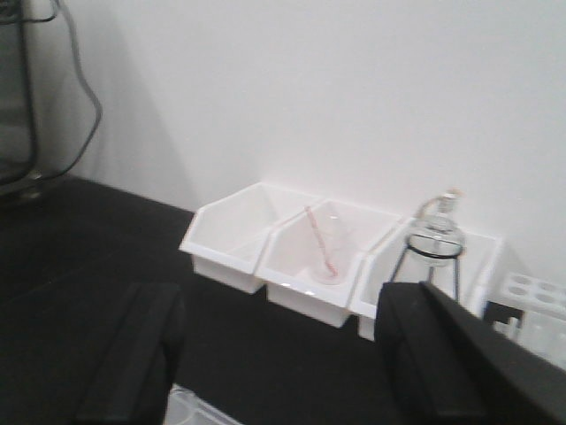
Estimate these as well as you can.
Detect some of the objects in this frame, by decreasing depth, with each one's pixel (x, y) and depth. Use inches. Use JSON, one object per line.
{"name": "white plastic bin", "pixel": [226, 238], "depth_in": 32.8}
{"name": "red stick", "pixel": [309, 213], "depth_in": 30.3}
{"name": "clear plastic object", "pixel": [330, 264], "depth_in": 30.3}
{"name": "white plastic bin", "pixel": [286, 265], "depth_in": 28.9}
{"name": "white plastic bin", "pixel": [478, 261], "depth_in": 26.9}
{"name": "black metal tripod stand", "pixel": [409, 245], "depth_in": 25.1}
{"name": "clear plastic object", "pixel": [435, 237], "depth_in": 24.5}

